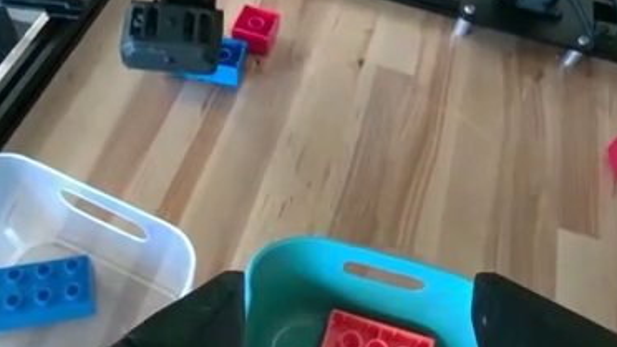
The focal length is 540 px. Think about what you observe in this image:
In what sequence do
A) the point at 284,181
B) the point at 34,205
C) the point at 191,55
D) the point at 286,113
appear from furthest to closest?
the point at 286,113 → the point at 284,181 → the point at 191,55 → the point at 34,205

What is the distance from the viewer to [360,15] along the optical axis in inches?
19.59

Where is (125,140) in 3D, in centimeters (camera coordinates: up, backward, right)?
(2.4, -39.8, -13.4)

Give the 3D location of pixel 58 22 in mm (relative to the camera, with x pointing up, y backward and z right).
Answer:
(120, -440, -199)

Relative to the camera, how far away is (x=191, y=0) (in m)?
0.35

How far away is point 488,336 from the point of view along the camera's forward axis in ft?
0.32

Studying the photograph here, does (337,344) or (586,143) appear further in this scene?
(586,143)

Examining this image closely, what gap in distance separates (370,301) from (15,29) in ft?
1.19

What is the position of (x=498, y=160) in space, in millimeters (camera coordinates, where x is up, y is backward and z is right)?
(10, -422, 150)

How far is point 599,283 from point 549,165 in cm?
10.1

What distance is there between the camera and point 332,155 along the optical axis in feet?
1.34

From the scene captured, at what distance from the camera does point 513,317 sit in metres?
0.09

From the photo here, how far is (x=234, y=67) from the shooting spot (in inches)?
16.57

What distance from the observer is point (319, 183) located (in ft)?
1.29

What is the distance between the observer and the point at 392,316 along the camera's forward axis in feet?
1.05

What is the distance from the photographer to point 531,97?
18.23 inches

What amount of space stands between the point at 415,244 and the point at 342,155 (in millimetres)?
89

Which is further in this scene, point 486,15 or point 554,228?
point 486,15

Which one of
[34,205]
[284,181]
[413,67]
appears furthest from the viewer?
[413,67]

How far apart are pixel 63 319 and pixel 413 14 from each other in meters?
0.39

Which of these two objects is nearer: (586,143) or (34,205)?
(34,205)

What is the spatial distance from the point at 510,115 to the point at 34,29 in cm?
39.0

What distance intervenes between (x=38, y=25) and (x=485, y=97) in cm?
36.7
